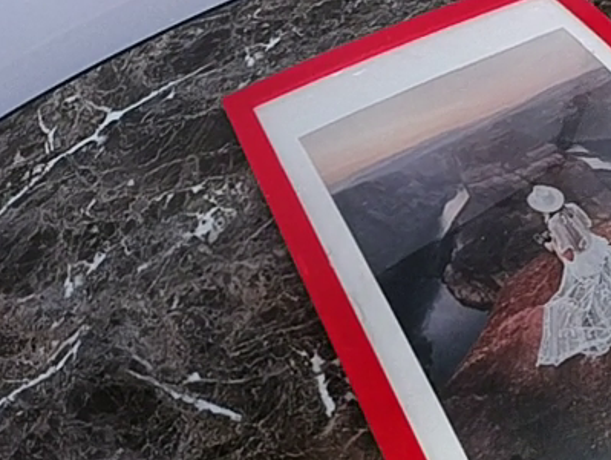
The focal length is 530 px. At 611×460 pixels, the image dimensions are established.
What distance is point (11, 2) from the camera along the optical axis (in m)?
0.42

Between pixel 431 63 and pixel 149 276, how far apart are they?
274 millimetres

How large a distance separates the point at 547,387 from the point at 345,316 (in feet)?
0.42

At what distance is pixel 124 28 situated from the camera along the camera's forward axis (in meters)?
0.50

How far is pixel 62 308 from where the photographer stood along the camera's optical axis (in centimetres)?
35.8

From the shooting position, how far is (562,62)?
385 mm

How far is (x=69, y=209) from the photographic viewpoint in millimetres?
405

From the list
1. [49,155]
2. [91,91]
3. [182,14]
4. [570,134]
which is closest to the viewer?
[570,134]

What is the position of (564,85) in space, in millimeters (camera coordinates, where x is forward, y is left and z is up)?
(374, -207, 114)

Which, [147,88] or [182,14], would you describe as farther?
[182,14]

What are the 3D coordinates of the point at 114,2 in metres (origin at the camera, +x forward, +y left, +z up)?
(0.475, 0.193, 0.232)

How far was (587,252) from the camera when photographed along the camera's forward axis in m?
0.30

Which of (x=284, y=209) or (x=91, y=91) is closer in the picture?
(x=284, y=209)

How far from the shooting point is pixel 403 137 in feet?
1.22

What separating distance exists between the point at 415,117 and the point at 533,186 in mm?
101

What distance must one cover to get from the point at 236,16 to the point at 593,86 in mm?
340

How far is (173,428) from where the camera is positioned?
11.95 inches

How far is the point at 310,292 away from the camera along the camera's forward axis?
0.33 m

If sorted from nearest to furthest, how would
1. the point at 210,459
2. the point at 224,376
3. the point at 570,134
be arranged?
the point at 210,459 → the point at 224,376 → the point at 570,134

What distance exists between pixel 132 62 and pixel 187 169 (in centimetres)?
16.6

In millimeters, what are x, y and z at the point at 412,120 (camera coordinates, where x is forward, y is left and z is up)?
(379, -80, 81)

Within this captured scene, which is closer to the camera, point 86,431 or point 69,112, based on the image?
point 86,431

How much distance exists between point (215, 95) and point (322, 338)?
236 mm
